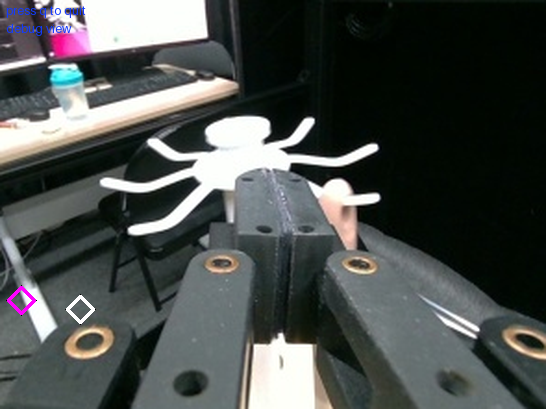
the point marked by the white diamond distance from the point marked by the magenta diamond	0.27 m
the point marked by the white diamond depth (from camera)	1.52 m
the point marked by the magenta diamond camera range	1.55 m
